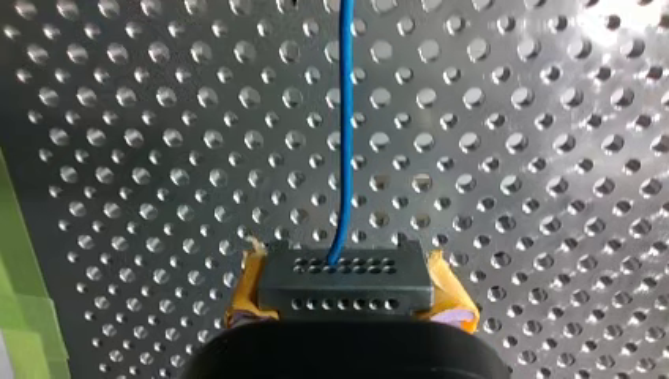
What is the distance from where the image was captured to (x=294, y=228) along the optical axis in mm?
243

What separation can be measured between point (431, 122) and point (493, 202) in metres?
0.05

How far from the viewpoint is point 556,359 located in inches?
10.07

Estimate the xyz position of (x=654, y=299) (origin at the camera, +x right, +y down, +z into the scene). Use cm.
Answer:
(15.6, 4.7, 23.5)

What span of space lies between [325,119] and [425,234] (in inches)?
2.95

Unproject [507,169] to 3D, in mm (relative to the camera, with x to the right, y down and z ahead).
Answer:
(78, -15, 217)

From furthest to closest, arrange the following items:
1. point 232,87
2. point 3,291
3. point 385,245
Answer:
point 3,291 > point 385,245 > point 232,87

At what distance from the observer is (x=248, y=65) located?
0.699 feet

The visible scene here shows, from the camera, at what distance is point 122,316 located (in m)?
0.28

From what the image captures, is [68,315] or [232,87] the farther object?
[68,315]

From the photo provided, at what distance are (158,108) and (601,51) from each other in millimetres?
196

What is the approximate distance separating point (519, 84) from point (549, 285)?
0.10 m

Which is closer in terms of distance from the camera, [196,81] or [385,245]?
[196,81]

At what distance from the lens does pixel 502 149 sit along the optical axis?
0.21m

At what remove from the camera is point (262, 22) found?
205 mm

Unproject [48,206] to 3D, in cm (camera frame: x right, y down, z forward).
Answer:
(-15.5, 0.2, 25.7)

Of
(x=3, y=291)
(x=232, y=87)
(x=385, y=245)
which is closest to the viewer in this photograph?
(x=232, y=87)

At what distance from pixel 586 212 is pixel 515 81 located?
0.07 meters

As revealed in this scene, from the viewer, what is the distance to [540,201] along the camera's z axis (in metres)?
0.22

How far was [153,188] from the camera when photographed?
0.24 metres

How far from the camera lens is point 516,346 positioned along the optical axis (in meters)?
0.26

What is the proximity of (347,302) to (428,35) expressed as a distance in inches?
5.29

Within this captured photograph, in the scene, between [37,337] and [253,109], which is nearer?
[253,109]
